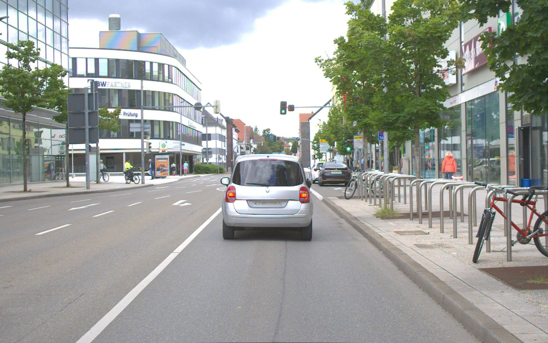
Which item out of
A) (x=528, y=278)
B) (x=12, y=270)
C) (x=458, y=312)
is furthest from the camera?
(x=12, y=270)

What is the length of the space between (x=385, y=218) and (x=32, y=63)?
3149 centimetres

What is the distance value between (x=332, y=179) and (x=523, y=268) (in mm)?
42949

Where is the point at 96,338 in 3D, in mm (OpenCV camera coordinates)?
(-1499, 1439, 8328)

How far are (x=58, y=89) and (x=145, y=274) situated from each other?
1514 inches

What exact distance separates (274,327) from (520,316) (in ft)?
7.33

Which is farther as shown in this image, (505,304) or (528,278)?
(528,278)

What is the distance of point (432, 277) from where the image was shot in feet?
38.6

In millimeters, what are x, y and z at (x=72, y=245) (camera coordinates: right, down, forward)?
(-3620, 1389, 17734)

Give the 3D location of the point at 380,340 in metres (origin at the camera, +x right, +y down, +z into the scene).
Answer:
(0.94, 1.48, 8.46)

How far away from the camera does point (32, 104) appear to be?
4942cm

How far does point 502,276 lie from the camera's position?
11807 mm

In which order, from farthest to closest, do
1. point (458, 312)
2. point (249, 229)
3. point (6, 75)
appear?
point (6, 75), point (249, 229), point (458, 312)

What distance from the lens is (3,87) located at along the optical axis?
44536mm

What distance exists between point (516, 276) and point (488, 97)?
93.9 feet

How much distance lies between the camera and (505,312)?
916 centimetres

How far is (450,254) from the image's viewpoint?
1435cm

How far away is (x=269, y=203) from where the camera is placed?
670 inches

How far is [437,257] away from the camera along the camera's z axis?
45.9 feet

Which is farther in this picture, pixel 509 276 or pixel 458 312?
pixel 509 276

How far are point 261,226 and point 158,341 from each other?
8.68 metres

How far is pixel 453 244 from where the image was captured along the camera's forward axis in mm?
15897

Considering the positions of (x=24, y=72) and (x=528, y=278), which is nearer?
(x=528, y=278)
